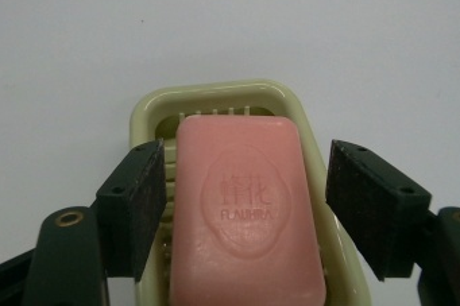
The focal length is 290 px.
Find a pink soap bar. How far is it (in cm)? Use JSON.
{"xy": [246, 262], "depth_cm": 9.5}
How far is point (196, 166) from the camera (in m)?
0.112
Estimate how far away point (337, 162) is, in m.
0.091
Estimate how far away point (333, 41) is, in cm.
21.5
